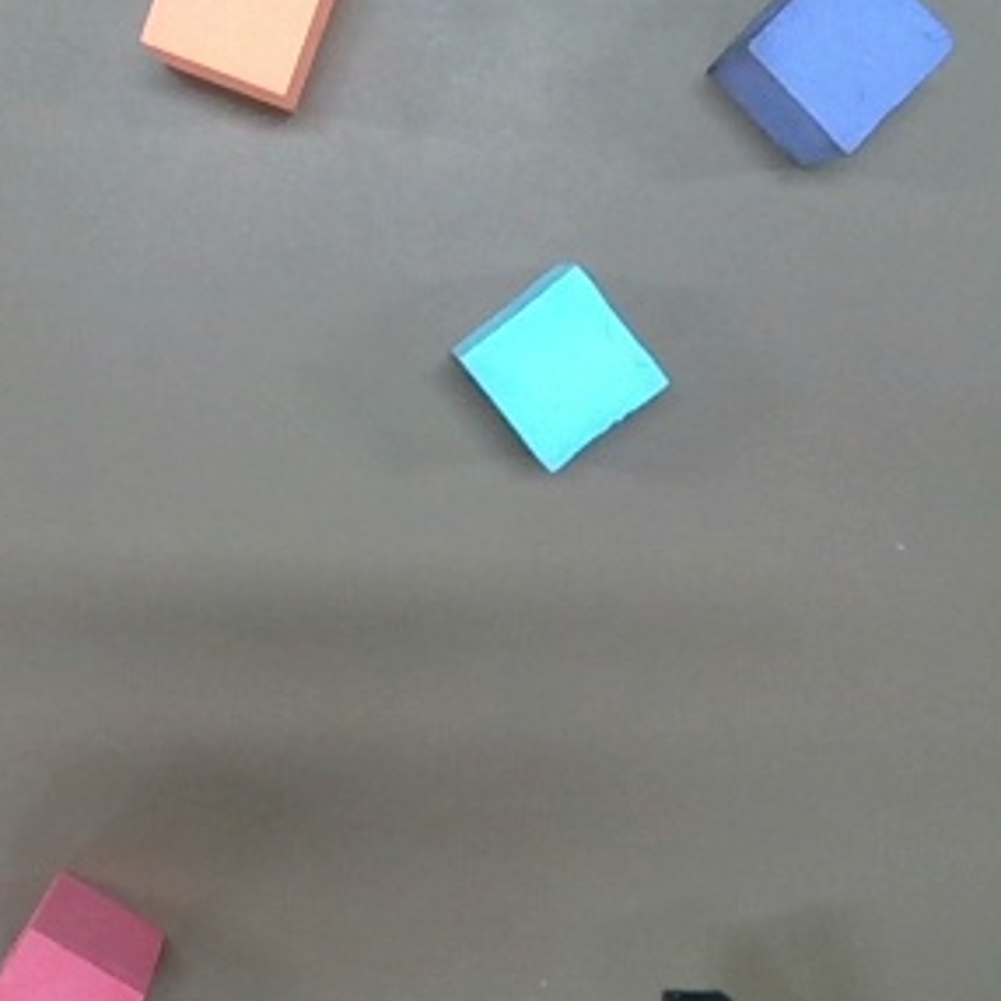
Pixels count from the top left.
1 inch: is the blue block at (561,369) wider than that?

yes

